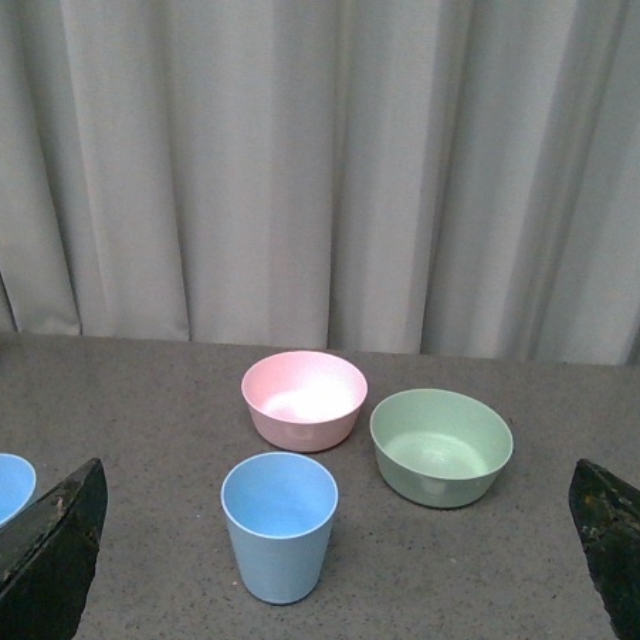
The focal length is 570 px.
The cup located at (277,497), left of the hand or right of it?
left

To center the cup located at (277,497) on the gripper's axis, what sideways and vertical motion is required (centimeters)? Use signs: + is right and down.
-1.1, 23.2

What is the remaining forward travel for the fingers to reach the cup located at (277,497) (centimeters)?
22.7

